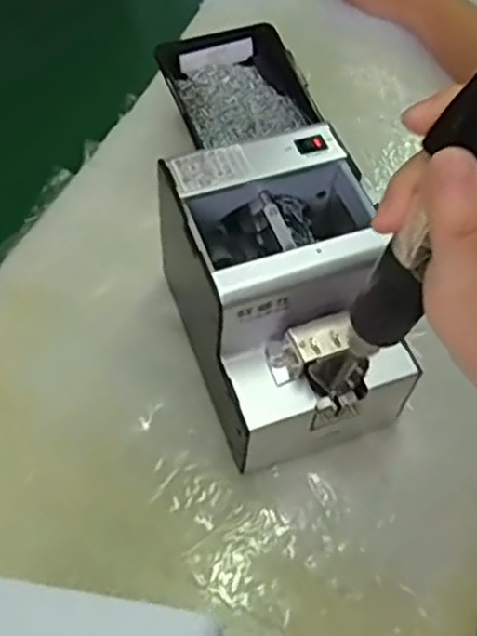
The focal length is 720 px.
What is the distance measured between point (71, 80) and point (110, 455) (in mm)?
469

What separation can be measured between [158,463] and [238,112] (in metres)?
0.318

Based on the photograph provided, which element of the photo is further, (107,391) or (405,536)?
(107,391)

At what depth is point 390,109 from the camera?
2.311ft

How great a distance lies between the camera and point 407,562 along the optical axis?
49.4cm

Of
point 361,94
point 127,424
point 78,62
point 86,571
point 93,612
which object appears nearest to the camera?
point 93,612

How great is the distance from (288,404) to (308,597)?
0.404ft

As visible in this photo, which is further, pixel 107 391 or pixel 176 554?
pixel 107 391

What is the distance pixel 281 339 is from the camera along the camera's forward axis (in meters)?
0.475

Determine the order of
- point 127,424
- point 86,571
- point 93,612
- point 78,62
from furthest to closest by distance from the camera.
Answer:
1. point 78,62
2. point 127,424
3. point 86,571
4. point 93,612

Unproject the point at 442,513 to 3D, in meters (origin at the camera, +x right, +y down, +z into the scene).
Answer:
(0.143, 0.136, 0.514)

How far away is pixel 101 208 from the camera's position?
0.616 m

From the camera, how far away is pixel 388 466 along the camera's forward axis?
0.524 m

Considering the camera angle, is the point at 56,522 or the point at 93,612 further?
the point at 56,522

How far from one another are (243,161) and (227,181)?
22 mm

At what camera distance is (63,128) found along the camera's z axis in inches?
32.07

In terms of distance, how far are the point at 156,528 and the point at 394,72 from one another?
51.4cm

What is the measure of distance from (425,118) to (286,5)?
0.580 meters

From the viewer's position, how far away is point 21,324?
583mm

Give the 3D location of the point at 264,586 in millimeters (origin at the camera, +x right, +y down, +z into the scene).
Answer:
(17, 170, 478)

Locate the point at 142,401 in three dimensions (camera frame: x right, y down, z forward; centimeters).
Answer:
(-7.1, 6.1, 55.2)

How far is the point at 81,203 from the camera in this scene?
625 mm

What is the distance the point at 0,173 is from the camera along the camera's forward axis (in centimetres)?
81.3
